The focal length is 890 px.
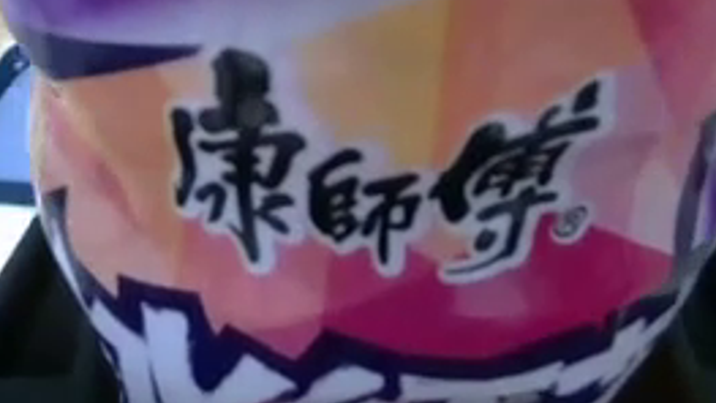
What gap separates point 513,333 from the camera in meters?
0.07

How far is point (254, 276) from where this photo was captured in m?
0.06

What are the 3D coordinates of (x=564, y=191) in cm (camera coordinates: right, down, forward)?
(1.3, -0.1, 5.9)

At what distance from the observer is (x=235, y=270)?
0.06 meters

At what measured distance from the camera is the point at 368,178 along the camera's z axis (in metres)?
0.06

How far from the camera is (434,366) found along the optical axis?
6.8 centimetres

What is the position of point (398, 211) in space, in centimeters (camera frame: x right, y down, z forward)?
(0.2, 0.1, 5.8)

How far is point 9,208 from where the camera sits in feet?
0.88

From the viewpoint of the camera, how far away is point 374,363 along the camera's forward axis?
6.7 cm

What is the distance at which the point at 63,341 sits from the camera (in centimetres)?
8.6

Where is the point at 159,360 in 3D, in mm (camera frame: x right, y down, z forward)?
(-16, 13, 70)

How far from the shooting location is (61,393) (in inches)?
3.07
